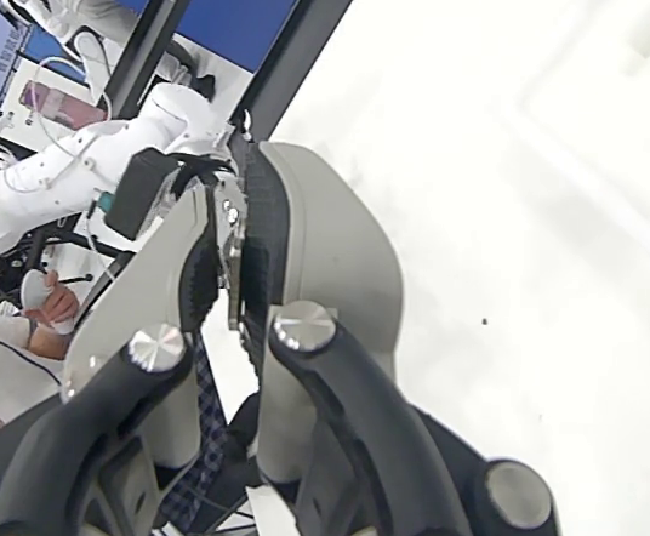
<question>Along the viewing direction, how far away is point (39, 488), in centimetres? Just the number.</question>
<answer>6.5</answer>
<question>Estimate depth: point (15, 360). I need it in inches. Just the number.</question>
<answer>37.9</answer>
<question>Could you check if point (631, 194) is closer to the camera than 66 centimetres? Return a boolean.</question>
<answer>True</answer>
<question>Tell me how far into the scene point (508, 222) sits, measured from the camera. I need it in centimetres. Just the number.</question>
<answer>44.8</answer>
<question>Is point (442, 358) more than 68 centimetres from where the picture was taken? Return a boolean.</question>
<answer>False</answer>
